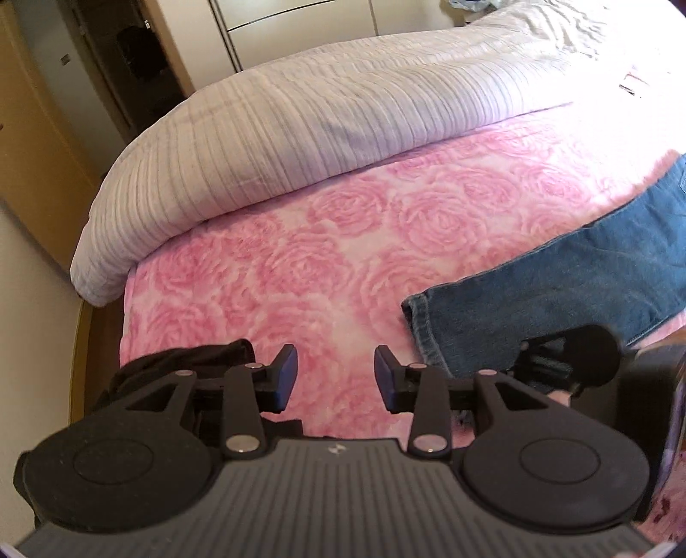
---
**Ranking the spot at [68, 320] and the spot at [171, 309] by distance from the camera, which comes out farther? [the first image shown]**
spot at [68, 320]

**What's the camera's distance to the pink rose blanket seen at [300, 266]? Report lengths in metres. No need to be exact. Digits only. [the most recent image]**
0.37

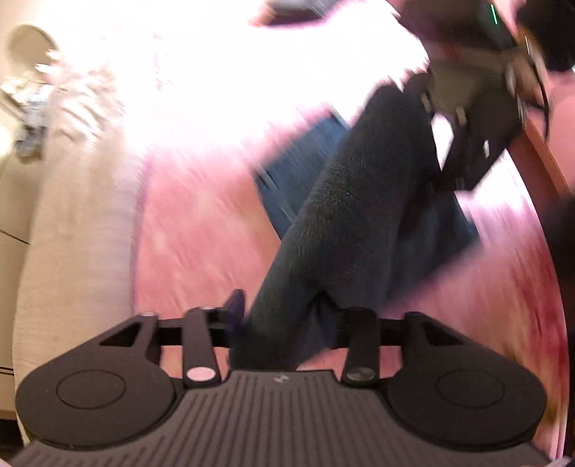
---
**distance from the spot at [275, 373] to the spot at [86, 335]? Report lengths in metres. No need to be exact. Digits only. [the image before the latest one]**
1.57

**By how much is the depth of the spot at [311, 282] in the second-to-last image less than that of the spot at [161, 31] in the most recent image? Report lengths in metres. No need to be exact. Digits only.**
0.31

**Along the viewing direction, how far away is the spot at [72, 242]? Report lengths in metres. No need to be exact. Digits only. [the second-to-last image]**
1.13

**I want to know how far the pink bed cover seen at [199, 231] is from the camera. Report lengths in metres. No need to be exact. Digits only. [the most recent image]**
0.50

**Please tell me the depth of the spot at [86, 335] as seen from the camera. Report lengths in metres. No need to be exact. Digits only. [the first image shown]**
1.13

